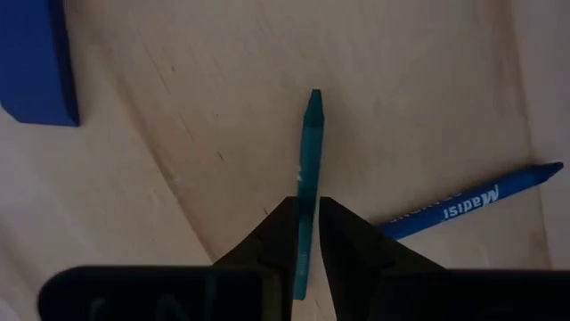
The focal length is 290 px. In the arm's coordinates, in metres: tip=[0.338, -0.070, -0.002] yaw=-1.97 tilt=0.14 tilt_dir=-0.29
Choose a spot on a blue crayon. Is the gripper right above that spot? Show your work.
Blue crayon: pixel (463, 207)
Going straight down, the gripper lands at: (311, 205)
Error right in the image: about 0.058 m
Error up in the image: about 0.002 m
Image right, in the arm's axes = (cos(yaw), sin(yaw)) = (cos(-1.97), sin(-1.97)) = (-0.389, -0.921)
Image up, in the arm's axes = (-sin(yaw), cos(yaw)) = (0.921, -0.389)
Move = error right * image right + error up * image up = 0.058 * (-0.389, -0.921) + 0.002 * (0.921, -0.389) = (-0.021, -0.054) m
New position = tip + move = (0.338, -0.070) + (-0.021, -0.054) = (0.317, -0.124) m
Distance to move = sqrt((-0.021)^2 + (-0.054)^2) = 0.058 m
Lined up (within 0.02 m)? 0.058 >= 0.02, so no
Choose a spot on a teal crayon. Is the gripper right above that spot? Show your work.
Teal crayon: pixel (309, 152)
Going straight down, the gripper lands at: (311, 205)
Error right in the image: about -0.002 m
Error up in the image: about 0.024 m
Image right, in the arm's axes = (cos(yaw), sin(yaw)) = (cos(-1.97), sin(-1.97)) = (-0.389, -0.921)
Image up, in the arm's axes = (-sin(yaw), cos(yaw)) = (0.921, -0.389)
Move = error right * image right + error up * image up = -0.002 * (-0.389, -0.921) + 0.024 * (0.921, -0.389) = (0.023, -0.007) m
New position = tip + move = (0.338, -0.070) + (0.023, -0.007) = (0.361, -0.077) m
Distance to move = sqrt(0.023^2 + (-0.007)^2) = 0.024 m
Lined up (within 0.02 m)? 0.024 >= 0.02, so no
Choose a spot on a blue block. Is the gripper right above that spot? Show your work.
Blue block: pixel (36, 62)
Going straight down, the gripper lands at: (311, 205)
Error right in the image: about -0.091 m
Error up in the image: about 0.055 m
Image right, in the arm's axes = (cos(yaw), sin(yaw)) = (cos(-1.97), sin(-1.97)) = (-0.389, -0.921)
Image up, in the arm's axes = (-sin(yaw), cos(yaw)) = (0.921, -0.389)
Move = error right * image right + error up * image up = -0.091 * (-0.389, -0.921) + 0.055 * (0.921, -0.389) = (0.086, 0.062) m
New position = tip + move = (0.338, -0.070) + (0.086, 0.062) = (0.424, -0.008) m
Distance to move = sqrt(0.086^2 + 0.062^2) = 0.106 m
Lined up (within 0.02 m)? 0.106 >= 0.02, so no
